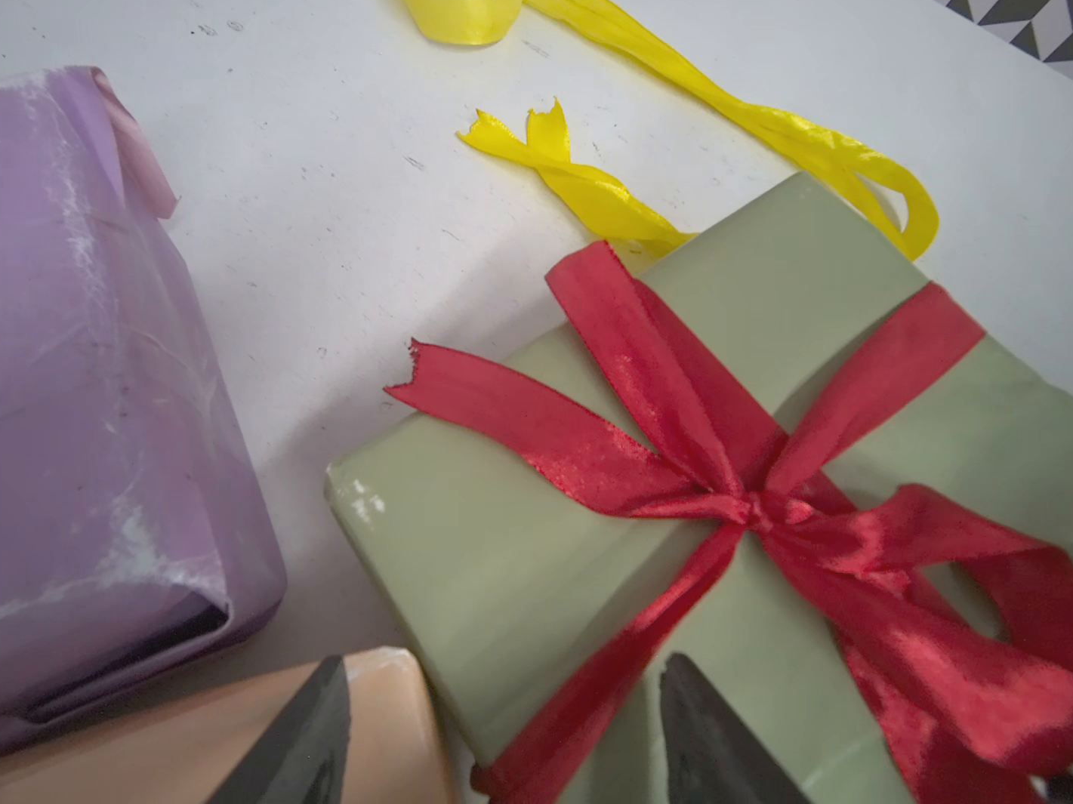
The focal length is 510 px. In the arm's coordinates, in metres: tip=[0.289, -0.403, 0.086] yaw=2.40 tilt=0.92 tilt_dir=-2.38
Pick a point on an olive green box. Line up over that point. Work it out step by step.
Olive green box: at (495, 549)
Going straight down, the gripper lands at: (467, 659)
Offset right in the picture ≈ 0.006 m
Offset up in the picture ≈ 0.020 m
Picture right, in the arm's axes = (cos(yaw), sin(yaw)) = (cos(2.40), sin(2.40)) = (-0.737, 0.675)
Picture up, in the arm's axes = (-sin(yaw), cos(yaw)) = (-0.675, -0.737)
Move = offset right × picture right + offset up × picture up = 0.006 × (-0.737, 0.675) + 0.020 × (-0.675, -0.737) = (-0.018, -0.011) m
New position = tip + move = (0.289, -0.403) + (-0.018, -0.011) = (0.271, -0.414) m
Length of the move = √((-0.018)² + (-0.011)²) = 0.021 m
Already lined up (within 0.02 m)? 0.021 ≥ 0.02, so no
